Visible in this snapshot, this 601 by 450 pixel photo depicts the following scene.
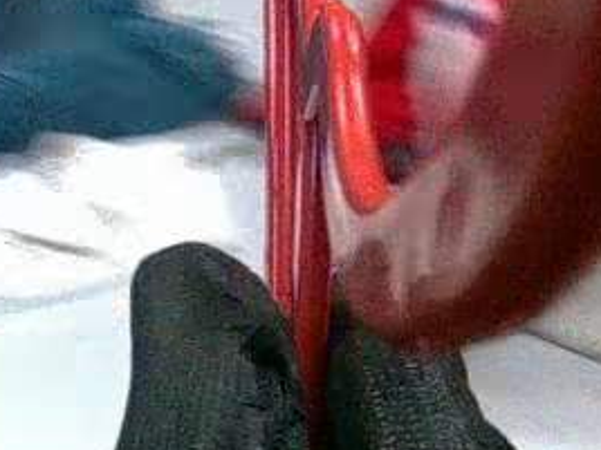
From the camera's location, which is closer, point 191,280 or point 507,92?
point 507,92

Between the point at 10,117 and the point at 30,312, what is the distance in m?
0.101

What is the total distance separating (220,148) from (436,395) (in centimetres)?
39.3

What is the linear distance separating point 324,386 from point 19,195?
1.084 feet

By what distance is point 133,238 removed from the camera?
0.376m

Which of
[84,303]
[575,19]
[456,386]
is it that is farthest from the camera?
[84,303]

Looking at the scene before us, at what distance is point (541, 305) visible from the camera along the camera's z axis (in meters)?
0.058

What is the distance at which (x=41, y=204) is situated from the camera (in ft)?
1.243

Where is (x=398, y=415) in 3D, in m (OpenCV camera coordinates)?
(0.007, 0.014, 0.067)

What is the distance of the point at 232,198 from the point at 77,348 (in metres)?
0.118

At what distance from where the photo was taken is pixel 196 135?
45.6 cm

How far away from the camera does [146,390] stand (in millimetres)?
68

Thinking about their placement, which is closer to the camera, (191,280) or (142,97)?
(191,280)

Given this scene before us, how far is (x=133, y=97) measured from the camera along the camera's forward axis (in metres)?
0.440

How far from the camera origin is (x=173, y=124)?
45.1 centimetres

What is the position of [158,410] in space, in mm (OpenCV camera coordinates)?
(-10, 13, 65)

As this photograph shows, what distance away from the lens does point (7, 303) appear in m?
0.349

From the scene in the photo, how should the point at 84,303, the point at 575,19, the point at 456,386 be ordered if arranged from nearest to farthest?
the point at 575,19 < the point at 456,386 < the point at 84,303

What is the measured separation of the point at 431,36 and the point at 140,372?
375 millimetres

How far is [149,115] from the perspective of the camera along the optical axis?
1.456 ft

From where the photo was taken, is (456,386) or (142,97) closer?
(456,386)

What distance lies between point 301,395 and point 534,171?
2.7 cm

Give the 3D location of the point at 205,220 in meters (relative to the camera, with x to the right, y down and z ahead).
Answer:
(-0.043, -0.002, 0.395)
